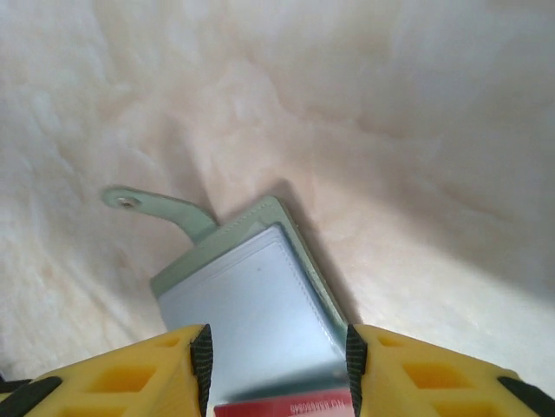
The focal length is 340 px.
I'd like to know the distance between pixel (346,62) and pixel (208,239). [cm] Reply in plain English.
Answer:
A string stretched from pixel (346,62) to pixel (208,239) would measure 9.9 centimetres.
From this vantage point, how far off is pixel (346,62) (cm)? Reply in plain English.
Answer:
The camera is separated from pixel (346,62) by 12.1 centimetres.
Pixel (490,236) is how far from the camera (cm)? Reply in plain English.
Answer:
Pixel (490,236) lies at roughly 10.5 centimetres from the camera.
